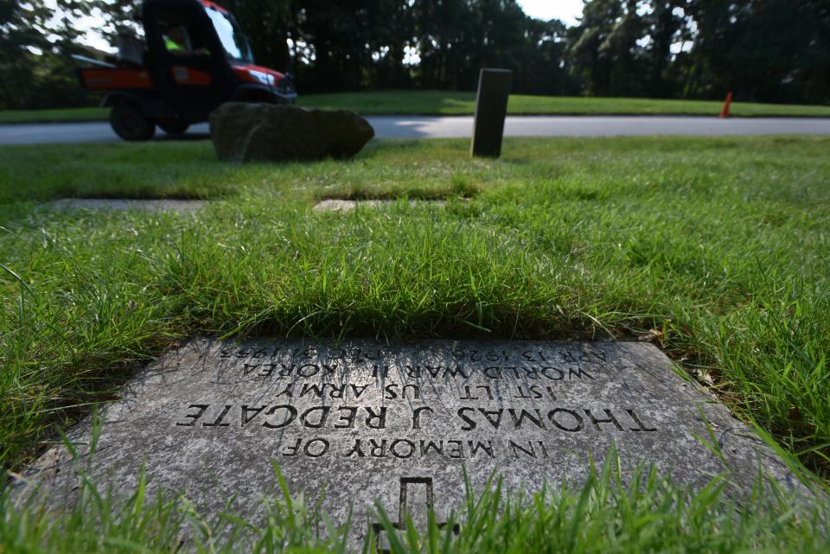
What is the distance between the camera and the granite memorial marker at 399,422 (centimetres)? 39.5 cm.
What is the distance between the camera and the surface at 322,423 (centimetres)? 39.0 cm.
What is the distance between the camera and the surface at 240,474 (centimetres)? 34.3 cm.
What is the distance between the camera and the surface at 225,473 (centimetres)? 34.4 cm.
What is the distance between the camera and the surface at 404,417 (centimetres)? 39.9 cm.
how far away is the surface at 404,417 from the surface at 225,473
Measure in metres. 0.139 m.
